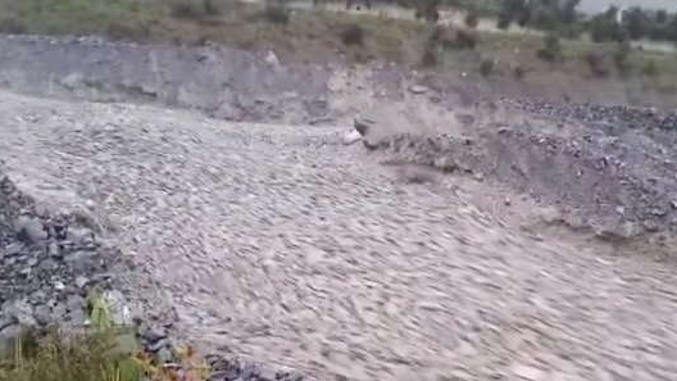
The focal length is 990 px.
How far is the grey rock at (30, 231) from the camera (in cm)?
671.1
